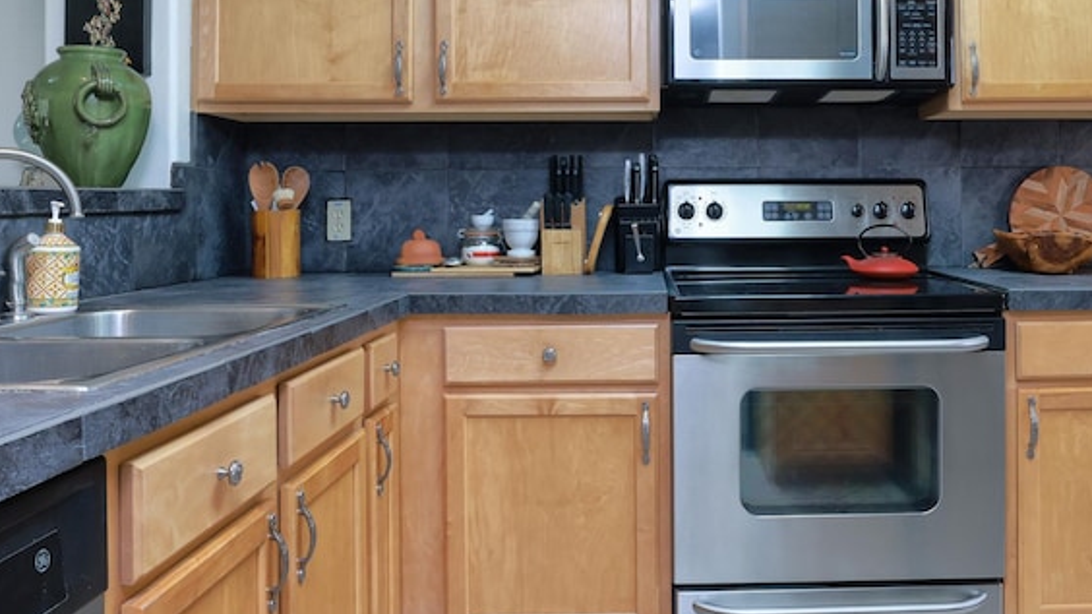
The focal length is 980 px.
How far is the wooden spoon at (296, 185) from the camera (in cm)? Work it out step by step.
Edge pixels: (296, 165), (296, 208)
Actual size across the view ≈ 11.6 cm
Size in pixels = 208 − 165 = 43 px
Depth = focal length × actual size / size in pixels = 980 × 11.6 / 43 = 264.4 cm
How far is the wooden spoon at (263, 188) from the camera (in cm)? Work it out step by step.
Edge pixels: (263, 161), (263, 210)
Actual size across the view ≈ 13.2 cm
Size in pixels = 210 − 161 = 49 px
Depth = focal length × actual size / size in pixels = 980 × 13.2 / 49 = 264.0 cm
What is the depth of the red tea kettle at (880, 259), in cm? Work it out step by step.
Edge pixels: (846, 265), (918, 265)
Actual size across the view ≈ 16.8 cm
Size in pixels = 918 − 846 = 72 px
Depth = focal length × actual size / size in pixels = 980 × 16.8 / 72 = 228.7 cm
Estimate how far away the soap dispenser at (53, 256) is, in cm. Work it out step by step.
Edge pixels: (54, 200), (52, 313)
Actual size across the view ≈ 18.2 cm
Size in pixels = √((54 − 52)² + (313 − 200)²) = 113 px
Depth = focal length × actual size / size in pixels = 980 × 18.2 / 113 = 157.8 cm
